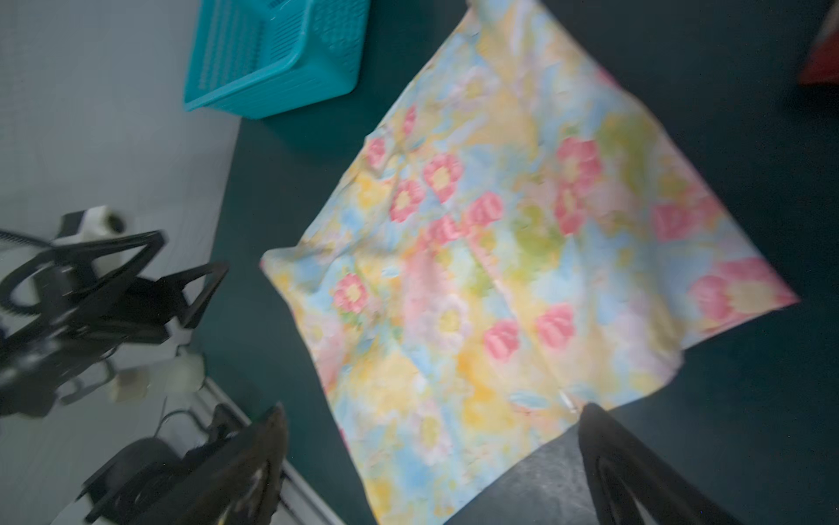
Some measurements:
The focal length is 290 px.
Prompt: Shift needed to aim at the teal plastic basket at pixel [301, 33], excluding any forward motion? In centimetres, please.
Response: left by 13.5, then up by 14.5

Prompt: Looking down the gripper's axis, how far ahead of the tips is the floral cloth at pixel [520, 256]? In centimetres, please. Leave out the unit.
Response: 15.9

Prompt: Please estimate how far the teal plastic basket at pixel [301, 33] lies ahead of the gripper tips along its pointing axis. In centimetres, please. Leave out the unit.
Response: 32.6

Prompt: does the tool need to go right to center on the floral cloth at pixel [520, 256]
Response: Yep.

